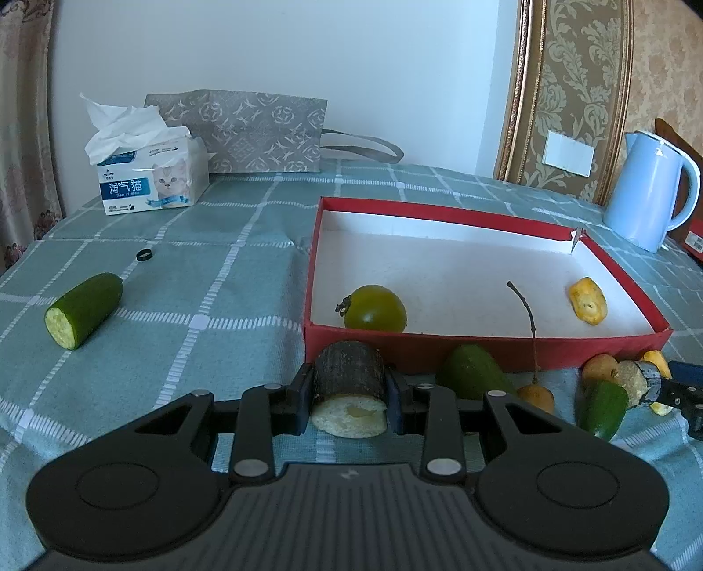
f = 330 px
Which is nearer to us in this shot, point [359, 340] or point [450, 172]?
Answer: point [359, 340]
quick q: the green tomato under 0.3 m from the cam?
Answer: Yep.
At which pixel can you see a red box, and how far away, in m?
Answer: [512, 354], 0.171 m
